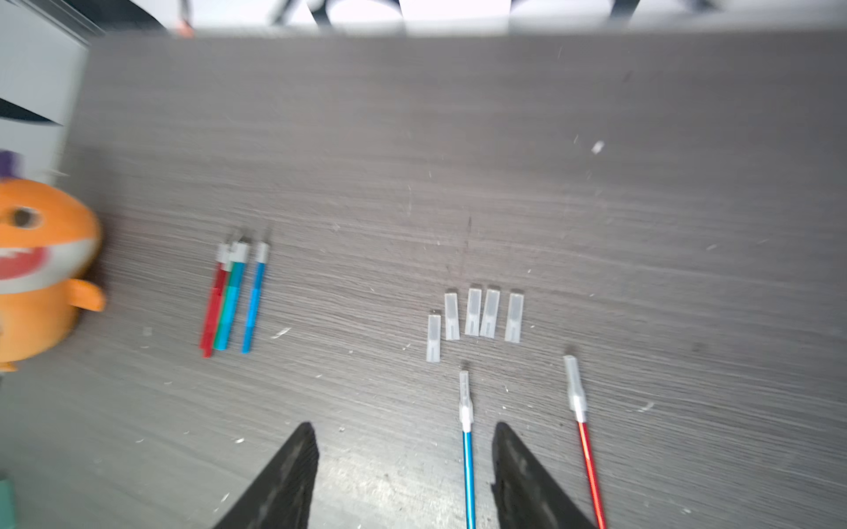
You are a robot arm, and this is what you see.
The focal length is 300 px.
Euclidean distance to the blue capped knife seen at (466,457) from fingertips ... 211 millimeters.
